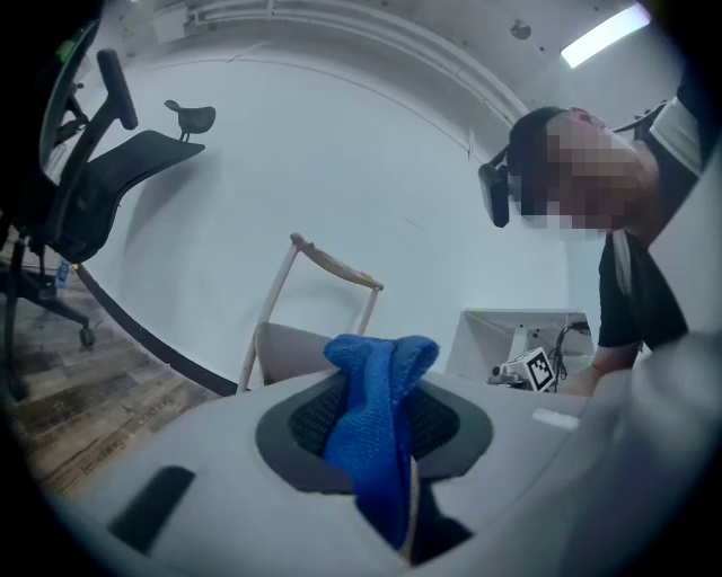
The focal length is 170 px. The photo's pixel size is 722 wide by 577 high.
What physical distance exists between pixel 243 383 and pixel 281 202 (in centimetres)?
70.5

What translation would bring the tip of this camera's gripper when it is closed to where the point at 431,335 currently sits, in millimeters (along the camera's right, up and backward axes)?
(333, -197, -710)

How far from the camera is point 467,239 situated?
97.7cm

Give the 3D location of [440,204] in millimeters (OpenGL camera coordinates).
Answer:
(467, 507, -941)

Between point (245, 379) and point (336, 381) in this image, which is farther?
point (245, 379)

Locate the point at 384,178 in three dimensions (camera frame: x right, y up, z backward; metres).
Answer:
(0.106, 0.591, -0.836)

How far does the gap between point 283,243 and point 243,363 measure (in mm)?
509

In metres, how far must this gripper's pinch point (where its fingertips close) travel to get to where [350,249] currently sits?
0.67

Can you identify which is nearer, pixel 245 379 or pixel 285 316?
pixel 245 379

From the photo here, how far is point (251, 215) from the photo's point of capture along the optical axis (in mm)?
616

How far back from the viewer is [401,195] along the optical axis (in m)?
0.86

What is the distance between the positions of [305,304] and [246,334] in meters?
0.26

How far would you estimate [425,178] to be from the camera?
93.4 centimetres

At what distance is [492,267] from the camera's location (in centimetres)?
103.0

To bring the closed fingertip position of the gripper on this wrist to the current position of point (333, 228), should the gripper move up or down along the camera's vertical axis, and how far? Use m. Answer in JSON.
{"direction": "up", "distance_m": 0.311}

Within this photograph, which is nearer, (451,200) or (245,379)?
(245,379)

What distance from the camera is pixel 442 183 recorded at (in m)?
0.98

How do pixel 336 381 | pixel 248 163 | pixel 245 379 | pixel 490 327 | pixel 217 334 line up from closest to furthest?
pixel 336 381 < pixel 245 379 < pixel 217 334 < pixel 248 163 < pixel 490 327

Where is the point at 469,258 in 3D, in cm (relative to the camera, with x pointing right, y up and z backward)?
(65.9, 17.5, -96.3)

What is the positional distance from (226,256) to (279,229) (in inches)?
9.69

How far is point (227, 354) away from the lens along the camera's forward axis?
53.5 cm

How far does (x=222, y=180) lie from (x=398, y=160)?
37.85 inches

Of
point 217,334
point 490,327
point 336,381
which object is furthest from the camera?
point 490,327

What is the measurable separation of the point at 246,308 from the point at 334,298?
35.5 cm

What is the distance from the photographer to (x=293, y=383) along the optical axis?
7.9 cm

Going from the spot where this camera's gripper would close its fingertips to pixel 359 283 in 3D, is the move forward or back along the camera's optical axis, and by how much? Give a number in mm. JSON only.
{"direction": "forward", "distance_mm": 543}

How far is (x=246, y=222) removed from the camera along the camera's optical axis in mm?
608
